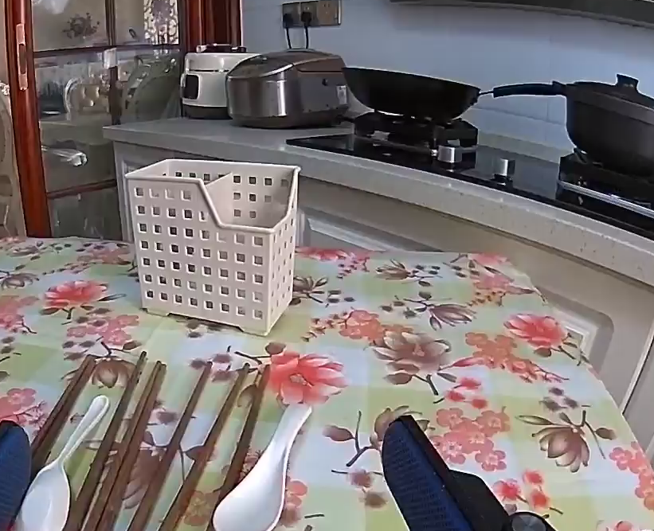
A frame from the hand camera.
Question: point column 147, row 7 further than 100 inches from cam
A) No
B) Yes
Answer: A

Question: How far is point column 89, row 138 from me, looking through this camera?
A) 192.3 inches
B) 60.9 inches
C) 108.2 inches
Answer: B

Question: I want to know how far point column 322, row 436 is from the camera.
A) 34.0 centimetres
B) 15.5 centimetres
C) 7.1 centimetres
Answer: A

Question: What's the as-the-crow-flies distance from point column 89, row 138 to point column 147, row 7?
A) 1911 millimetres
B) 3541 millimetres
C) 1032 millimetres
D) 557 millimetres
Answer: D

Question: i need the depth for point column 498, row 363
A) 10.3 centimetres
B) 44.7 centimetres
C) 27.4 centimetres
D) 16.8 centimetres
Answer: B

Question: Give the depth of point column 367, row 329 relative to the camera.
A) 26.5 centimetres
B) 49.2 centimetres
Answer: B

